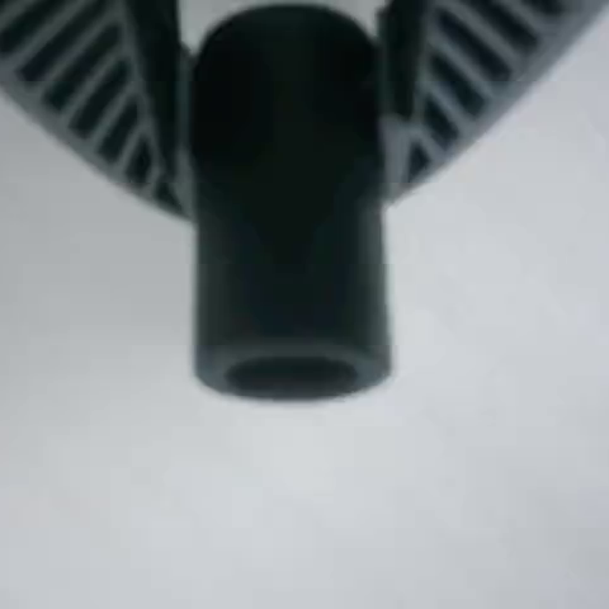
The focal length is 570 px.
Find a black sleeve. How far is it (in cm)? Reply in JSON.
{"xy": [289, 292], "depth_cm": 6.5}
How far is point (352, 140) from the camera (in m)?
0.072
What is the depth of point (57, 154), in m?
0.197
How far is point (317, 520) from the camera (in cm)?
16.5
